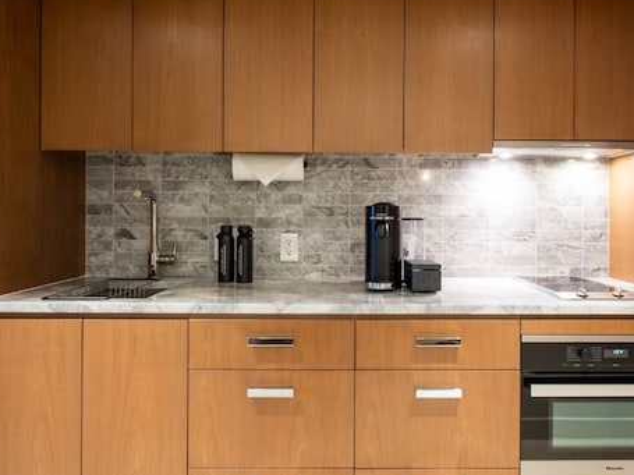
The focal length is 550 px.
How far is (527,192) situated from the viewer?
2473 mm

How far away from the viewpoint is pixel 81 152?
101 inches

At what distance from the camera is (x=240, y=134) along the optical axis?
220 centimetres

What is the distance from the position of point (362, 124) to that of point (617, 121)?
1027mm

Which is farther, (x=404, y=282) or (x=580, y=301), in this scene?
(x=404, y=282)

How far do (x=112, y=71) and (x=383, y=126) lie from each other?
1106 mm

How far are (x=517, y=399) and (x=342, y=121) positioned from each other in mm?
1212

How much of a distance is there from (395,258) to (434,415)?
1.97ft

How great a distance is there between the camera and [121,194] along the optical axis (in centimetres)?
258

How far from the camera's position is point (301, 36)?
7.06 ft

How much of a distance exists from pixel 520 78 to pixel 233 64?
3.77 feet

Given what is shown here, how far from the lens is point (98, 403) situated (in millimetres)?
1927

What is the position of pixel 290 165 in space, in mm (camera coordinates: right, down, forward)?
(-109, -306, 2302)

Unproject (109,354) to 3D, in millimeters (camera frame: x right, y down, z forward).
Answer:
(-695, 392, 1914)

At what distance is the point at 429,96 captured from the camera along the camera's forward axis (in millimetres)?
2133

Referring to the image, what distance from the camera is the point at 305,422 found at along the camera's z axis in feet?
6.17

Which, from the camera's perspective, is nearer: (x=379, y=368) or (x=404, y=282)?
(x=379, y=368)

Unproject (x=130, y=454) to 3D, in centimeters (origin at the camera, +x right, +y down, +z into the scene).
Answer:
(-63, 73, 193)

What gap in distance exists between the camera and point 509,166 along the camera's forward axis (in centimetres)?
247

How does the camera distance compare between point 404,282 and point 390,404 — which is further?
point 404,282

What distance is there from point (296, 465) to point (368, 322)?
54 cm
